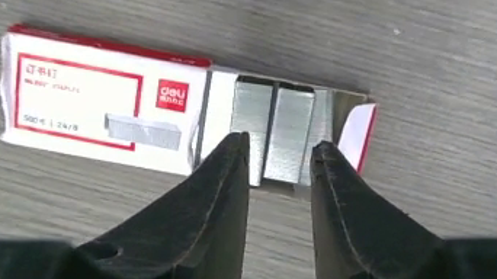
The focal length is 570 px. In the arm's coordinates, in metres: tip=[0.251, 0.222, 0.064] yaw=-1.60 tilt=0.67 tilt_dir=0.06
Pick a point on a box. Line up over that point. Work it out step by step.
Box: at (85, 98)
Where the gripper would land: (289, 112)
Error right in the image: about -0.067 m
Error up in the image: about 0.004 m
Image right, in the arm's axes = (cos(yaw), sin(yaw)) = (cos(-1.60), sin(-1.60)) = (-0.029, -1.000)
Image up, in the arm's axes = (-sin(yaw), cos(yaw)) = (1.000, -0.029)
Move = error right * image right + error up * image up = -0.067 * (-0.029, -1.000) + 0.004 * (1.000, -0.029) = (0.006, 0.067) m
New position = tip + move = (0.251, 0.222) + (0.006, 0.067) = (0.257, 0.289) m
Length of the move = sqrt(0.006^2 + 0.067^2) = 0.067 m
Lined up before the move (within 0.02 m)? 0.067 >= 0.02, so no
